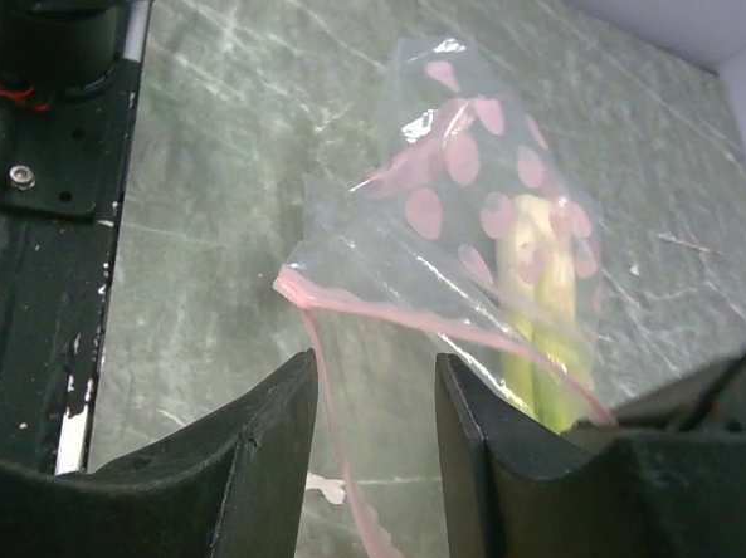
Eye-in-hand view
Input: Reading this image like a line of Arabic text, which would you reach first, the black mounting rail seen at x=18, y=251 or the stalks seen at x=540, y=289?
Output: the stalks
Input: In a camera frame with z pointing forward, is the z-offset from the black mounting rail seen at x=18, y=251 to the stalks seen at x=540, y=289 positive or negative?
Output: positive
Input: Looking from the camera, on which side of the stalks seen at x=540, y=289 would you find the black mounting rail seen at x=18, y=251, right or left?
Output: left
